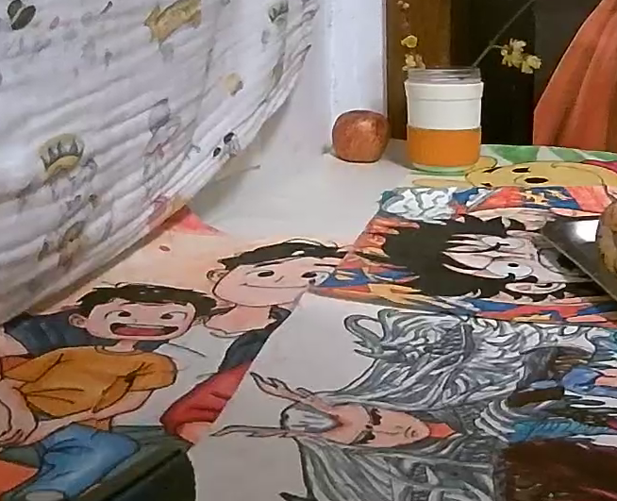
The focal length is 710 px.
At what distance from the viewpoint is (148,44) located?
403mm

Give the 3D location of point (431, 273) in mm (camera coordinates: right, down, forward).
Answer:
(75, 14, 422)

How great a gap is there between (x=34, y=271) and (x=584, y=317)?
0.28 metres

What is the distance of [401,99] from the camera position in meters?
0.83

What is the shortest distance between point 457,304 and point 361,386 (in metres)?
0.11

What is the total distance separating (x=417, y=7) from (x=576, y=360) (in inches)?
23.82

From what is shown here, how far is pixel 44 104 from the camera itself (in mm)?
322

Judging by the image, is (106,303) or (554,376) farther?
(106,303)

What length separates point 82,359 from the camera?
314mm

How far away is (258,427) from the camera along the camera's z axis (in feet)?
0.84

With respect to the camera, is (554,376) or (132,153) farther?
(132,153)

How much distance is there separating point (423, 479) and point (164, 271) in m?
0.26

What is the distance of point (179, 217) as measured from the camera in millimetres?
499

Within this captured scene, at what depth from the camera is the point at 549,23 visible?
94.5cm

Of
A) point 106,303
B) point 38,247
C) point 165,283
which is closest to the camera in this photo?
point 38,247

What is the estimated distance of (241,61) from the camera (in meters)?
0.55

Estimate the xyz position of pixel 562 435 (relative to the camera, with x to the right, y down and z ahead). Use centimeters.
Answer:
(8.7, 6.4, 22.5)

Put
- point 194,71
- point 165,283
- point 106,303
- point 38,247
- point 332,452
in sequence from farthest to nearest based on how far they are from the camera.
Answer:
point 194,71 > point 165,283 > point 106,303 > point 38,247 > point 332,452

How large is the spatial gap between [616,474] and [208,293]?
265 mm

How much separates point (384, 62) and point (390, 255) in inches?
17.22

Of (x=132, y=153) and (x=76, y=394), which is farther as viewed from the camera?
(x=132, y=153)

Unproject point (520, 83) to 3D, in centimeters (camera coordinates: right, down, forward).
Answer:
(30.9, -25.2, 98.7)

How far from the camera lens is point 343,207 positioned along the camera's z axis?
598 millimetres
